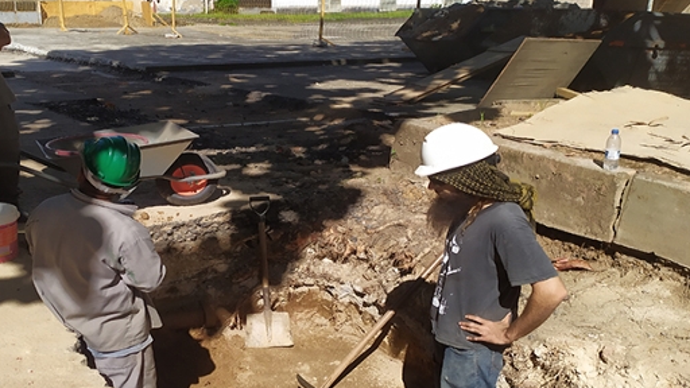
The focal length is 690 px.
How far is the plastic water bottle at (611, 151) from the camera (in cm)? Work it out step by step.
Endpoints: (616, 128), (609, 170)
Real size ~ 26.5 cm
Size in pixels = sqrt((616 - 609)**2 + (170 - 128)**2) = 43 px
Depth = focal length * real size / size in pixels = 690 * 26.5 / 43 = 425.2 cm
